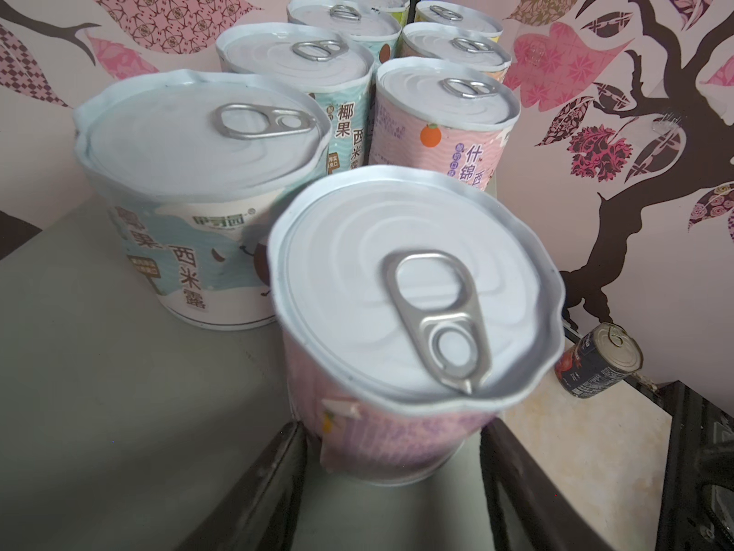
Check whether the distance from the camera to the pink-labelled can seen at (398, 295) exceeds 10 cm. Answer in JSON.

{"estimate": false}

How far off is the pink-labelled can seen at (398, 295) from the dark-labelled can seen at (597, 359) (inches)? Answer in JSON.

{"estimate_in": 20.0}

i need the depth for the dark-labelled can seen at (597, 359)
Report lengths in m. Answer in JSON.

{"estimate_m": 0.435}

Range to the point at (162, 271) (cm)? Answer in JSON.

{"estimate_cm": 11.0}

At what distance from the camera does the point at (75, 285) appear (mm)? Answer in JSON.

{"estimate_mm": 132}

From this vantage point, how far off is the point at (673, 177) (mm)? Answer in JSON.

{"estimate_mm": 398}

